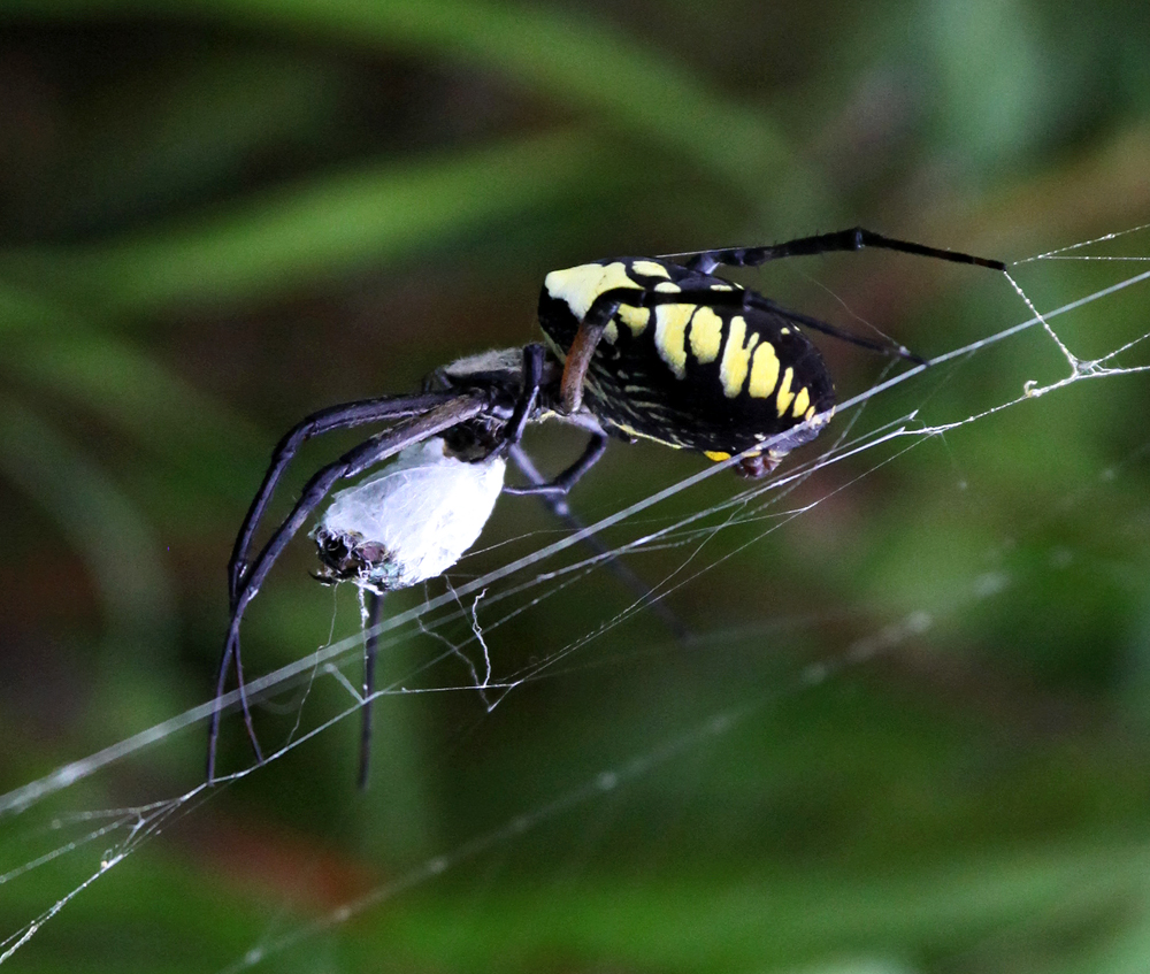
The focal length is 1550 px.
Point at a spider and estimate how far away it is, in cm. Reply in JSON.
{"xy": [575, 377], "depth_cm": 9.1}
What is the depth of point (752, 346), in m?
0.084
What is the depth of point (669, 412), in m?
0.087
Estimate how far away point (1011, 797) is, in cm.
12.1
